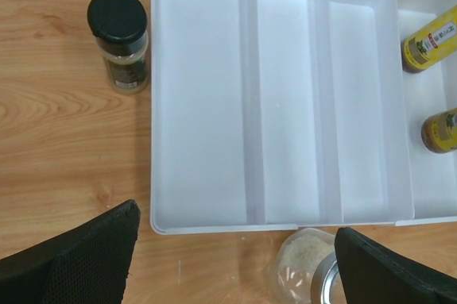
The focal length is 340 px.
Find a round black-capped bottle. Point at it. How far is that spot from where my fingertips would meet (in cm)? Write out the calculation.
Where the fingertips would meet: pixel (235, 230), depth ≈ 14.9 cm
Round black-capped bottle: pixel (118, 13), depth ≈ 23.9 cm
Ahead = object depth - fingertip depth = 23.9 - 14.9 = 9.0 cm
Right of the fingertips ≈ -8.3 cm
Down from the fingertips ≈ -14.1 cm
Total distance = √(ahead² + right² + down²) = √(9.0² + (-8.3)² + (-14.1)²) = 18.7 cm
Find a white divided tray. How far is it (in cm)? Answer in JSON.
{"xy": [291, 108], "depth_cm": 37.4}
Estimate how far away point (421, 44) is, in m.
0.377
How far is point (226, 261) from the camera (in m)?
0.343
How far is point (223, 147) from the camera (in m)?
0.353
